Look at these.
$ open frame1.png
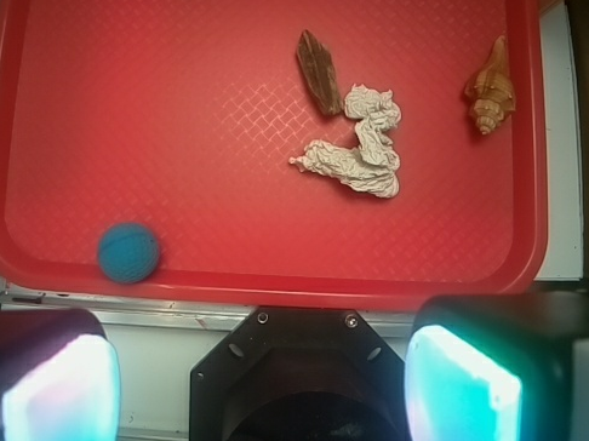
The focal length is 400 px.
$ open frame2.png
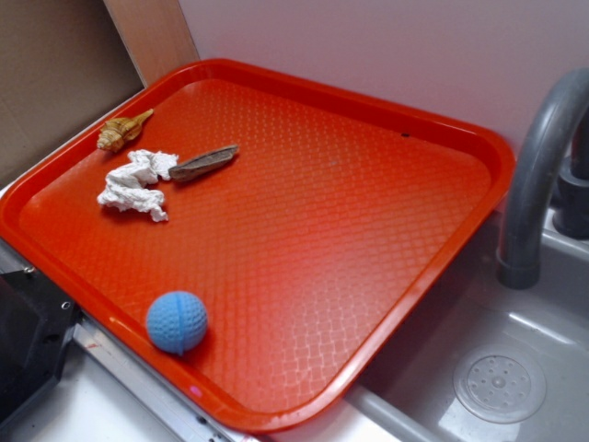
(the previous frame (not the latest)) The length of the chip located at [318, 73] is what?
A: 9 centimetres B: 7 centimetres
B
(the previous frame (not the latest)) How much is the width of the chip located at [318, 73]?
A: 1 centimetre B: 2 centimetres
B
